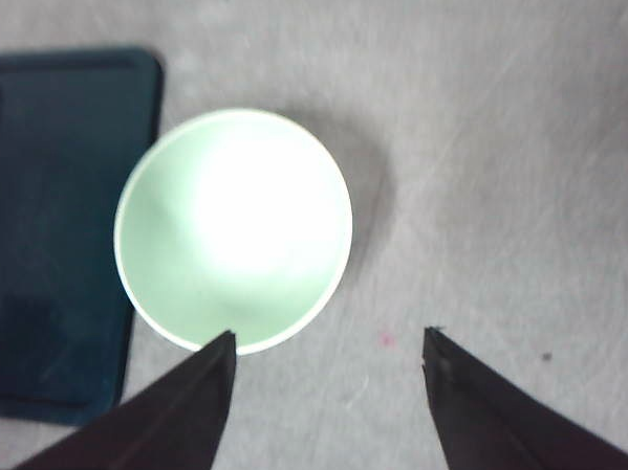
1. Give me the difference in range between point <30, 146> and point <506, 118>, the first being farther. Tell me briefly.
Around 0.067 m deeper.
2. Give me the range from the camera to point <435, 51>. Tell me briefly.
Roughly 0.310 m from the viewpoint.
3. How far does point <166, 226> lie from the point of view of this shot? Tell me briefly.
About 0.317 m.
